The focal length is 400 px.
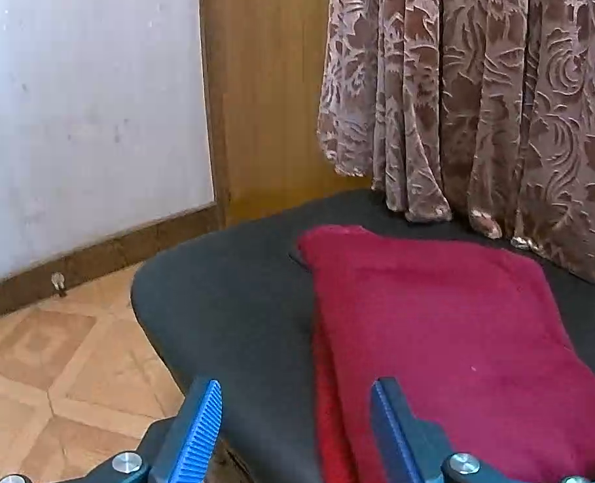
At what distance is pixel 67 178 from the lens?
1.414 metres

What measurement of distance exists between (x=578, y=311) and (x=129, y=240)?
1623mm

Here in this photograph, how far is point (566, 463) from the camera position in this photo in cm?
19.2

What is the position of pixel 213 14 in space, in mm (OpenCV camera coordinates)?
(-325, -898, 1380)

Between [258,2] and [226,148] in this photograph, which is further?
[226,148]

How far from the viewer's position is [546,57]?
43.1 cm

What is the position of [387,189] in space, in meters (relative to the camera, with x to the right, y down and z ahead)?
(0.156, -0.092, 0.689)

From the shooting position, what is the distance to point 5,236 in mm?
1309

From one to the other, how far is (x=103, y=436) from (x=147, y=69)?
1328 mm

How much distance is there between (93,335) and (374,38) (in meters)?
1.239

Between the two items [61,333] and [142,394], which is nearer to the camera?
[142,394]

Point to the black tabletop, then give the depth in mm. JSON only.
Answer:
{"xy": [231, 292], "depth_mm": 517}

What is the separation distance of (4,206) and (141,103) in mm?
695

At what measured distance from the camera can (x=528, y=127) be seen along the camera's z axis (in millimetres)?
503

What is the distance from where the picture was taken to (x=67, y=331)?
1252mm

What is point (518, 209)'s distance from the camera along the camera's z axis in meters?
0.570

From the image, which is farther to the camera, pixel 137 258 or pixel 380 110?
pixel 137 258

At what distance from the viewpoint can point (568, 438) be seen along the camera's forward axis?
0.684 feet

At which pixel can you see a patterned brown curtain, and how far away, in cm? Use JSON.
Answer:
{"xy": [486, 31], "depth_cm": 46.9}
